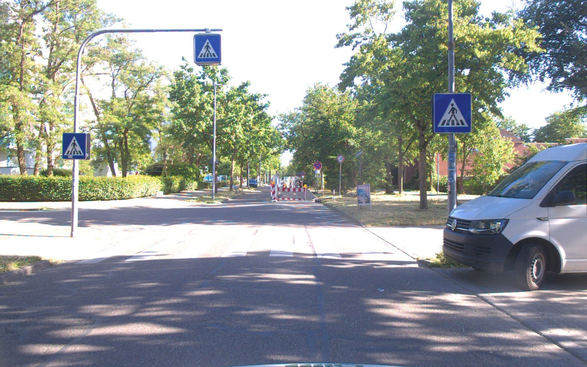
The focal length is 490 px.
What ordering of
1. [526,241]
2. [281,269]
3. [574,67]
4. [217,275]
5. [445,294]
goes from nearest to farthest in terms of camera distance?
1. [445,294]
2. [526,241]
3. [217,275]
4. [281,269]
5. [574,67]

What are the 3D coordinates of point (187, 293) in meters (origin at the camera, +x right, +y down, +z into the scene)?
(-1.49, 1.45, 6.66)

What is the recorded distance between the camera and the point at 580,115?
114ft

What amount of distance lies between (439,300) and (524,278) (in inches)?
61.7

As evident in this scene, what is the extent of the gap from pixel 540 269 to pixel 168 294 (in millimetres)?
5236

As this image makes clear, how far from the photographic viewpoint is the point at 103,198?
111 ft

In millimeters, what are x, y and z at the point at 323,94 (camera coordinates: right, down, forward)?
(2164, -7139, 43282)

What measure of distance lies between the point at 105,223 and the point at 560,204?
16339 millimetres

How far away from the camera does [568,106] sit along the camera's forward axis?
3384cm

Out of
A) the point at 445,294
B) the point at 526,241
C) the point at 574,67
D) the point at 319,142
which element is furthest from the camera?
the point at 319,142

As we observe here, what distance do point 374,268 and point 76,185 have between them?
28554 millimetres

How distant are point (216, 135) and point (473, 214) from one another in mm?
40308

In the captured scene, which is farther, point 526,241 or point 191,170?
point 191,170

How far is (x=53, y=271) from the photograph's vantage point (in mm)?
9226

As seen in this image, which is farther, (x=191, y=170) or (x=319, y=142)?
(x=191, y=170)

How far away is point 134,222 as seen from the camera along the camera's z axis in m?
19.0

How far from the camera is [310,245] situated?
38.4ft

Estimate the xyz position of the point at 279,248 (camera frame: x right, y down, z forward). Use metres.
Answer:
(-0.42, 1.45, 11.01)

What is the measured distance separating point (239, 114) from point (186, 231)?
28.0m

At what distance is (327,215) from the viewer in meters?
21.6

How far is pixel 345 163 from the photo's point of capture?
43.6 metres

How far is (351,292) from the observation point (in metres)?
6.84

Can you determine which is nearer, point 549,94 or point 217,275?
point 217,275
